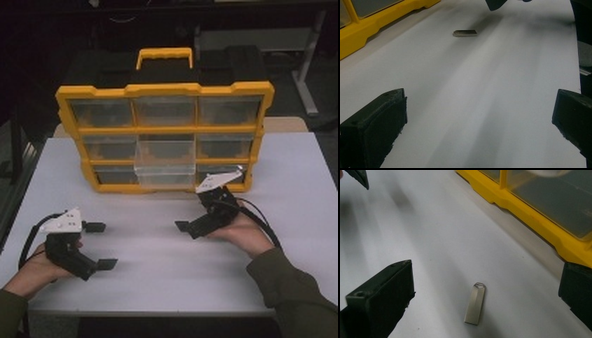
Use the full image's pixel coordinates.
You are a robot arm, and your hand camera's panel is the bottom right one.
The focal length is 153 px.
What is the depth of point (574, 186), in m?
0.124
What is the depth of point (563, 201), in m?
0.139
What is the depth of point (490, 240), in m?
0.189
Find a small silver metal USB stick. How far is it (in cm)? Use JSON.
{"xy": [475, 304], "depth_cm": 14.5}
